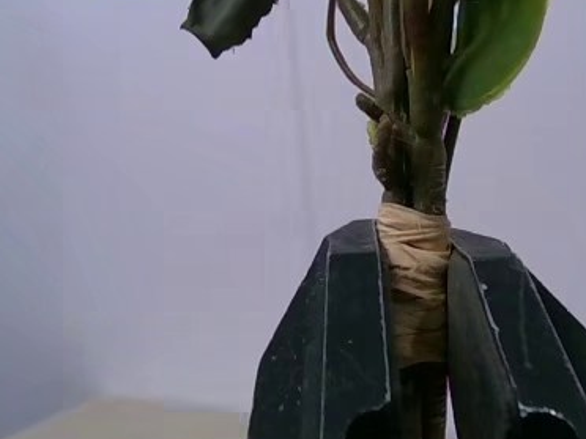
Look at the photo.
farther from camera: the point at (358, 320) or the point at (427, 362)?
=> The point at (427, 362)
farther from camera: the point at (312, 175) or the point at (380, 106)?
=> The point at (312, 175)
Judging from the image, how far is the point at (380, 106) from the point at (396, 44)?
=> Approx. 10 millimetres
Could you tell me how far apart the point at (358, 320) and the point at (427, 362) really are?
=> Approx. 26 millimetres
What distance separates the point at (427, 214) from the camera?
=> Approx. 94 millimetres
